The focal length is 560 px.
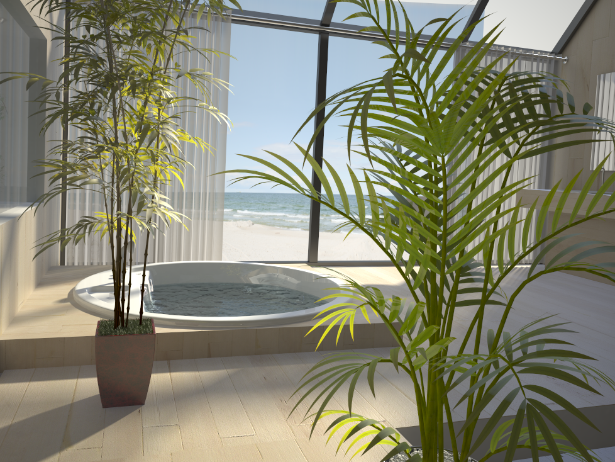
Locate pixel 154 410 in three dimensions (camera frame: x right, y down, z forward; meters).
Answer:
(-0.54, 0.63, 2.00)

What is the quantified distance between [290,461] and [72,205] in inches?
125

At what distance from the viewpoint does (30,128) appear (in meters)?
3.10

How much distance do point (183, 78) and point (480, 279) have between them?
358 cm

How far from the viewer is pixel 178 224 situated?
14.8 ft

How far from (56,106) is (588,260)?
4.56 meters

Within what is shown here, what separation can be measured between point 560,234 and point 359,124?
34.3 ft

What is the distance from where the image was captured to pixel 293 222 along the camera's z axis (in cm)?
1545

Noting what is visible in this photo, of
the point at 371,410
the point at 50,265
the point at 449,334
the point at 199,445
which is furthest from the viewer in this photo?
the point at 50,265

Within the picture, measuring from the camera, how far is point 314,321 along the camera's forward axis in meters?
2.76

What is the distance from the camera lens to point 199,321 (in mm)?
2567

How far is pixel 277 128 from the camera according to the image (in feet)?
49.4

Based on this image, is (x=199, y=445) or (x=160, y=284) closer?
(x=199, y=445)

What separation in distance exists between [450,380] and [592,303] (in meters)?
3.30

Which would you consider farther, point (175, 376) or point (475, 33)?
point (475, 33)

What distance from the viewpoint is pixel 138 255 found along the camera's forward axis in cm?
444

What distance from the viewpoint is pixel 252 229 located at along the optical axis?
1526 centimetres

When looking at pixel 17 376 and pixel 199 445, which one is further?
pixel 17 376

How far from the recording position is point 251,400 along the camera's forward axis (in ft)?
6.94

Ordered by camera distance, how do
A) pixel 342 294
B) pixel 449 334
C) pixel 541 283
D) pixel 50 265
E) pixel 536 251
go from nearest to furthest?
1. pixel 449 334
2. pixel 342 294
3. pixel 50 265
4. pixel 541 283
5. pixel 536 251

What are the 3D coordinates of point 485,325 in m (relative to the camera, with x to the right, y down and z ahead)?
(1.05, 0.56, 3.31)

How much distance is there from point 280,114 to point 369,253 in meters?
4.59

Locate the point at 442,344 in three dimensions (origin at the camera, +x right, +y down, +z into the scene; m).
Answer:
(0.24, 0.21, 1.02)
